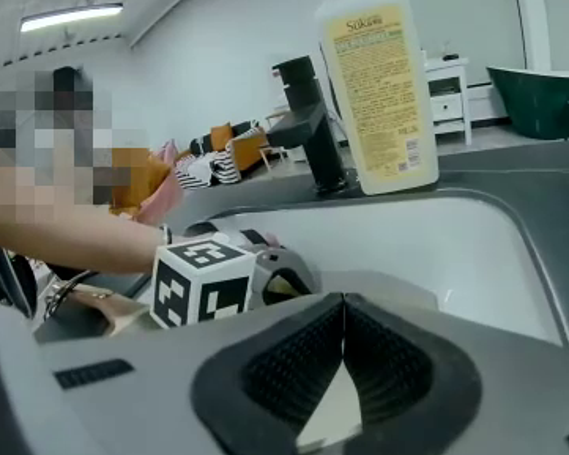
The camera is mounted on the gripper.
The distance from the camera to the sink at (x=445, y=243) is 22 centimeters.
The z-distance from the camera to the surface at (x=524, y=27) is 108 centimeters.
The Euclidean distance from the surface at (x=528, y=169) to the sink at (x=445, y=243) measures 14 centimeters.
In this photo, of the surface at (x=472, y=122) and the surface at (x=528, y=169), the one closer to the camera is the surface at (x=528, y=169).
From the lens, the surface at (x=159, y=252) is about 22 centimeters away.
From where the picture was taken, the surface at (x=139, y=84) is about 392 centimeters away.
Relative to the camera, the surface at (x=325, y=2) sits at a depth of 17 centimeters.
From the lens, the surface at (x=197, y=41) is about 291 centimeters away.
